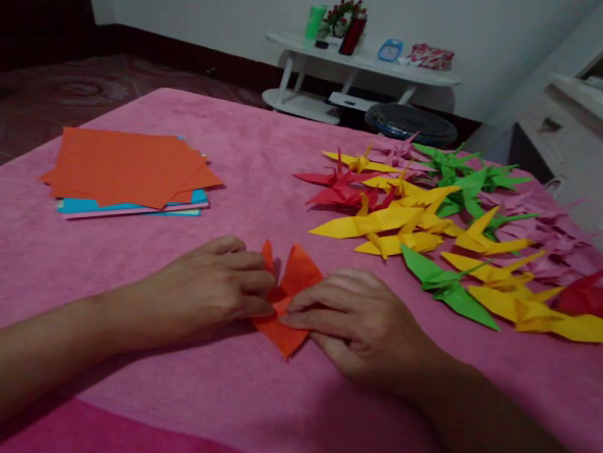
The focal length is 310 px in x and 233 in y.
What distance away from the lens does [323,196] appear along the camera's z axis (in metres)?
0.408

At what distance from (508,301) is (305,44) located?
1.707 m

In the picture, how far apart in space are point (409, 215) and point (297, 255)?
18.1 centimetres

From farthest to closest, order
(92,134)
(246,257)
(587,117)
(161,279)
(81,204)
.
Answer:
(587,117) > (92,134) > (81,204) > (246,257) > (161,279)

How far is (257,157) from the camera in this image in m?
0.482

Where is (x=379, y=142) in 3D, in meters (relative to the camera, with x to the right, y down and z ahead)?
(0.149, -0.216, 0.619)

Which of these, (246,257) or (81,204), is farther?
(81,204)

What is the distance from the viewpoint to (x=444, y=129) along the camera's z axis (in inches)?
44.58

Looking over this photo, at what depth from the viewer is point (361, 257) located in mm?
371

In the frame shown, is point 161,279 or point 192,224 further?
point 192,224

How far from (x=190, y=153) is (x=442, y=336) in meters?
0.417

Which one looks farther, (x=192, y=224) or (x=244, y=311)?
(x=192, y=224)

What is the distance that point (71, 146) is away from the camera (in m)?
0.373

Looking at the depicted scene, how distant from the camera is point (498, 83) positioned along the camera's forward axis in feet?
5.681

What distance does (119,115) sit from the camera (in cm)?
48.5

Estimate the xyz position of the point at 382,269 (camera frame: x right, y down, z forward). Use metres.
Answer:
(0.088, 0.063, 0.366)

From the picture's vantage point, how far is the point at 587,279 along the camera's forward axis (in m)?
0.394

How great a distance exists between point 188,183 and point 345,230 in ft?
0.698

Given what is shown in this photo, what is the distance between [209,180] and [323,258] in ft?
0.649

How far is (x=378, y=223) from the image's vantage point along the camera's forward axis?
0.390 metres

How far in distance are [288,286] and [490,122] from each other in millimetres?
2115

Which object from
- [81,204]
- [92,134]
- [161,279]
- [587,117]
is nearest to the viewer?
[161,279]

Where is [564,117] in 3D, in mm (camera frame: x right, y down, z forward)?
(738, -411, 952)
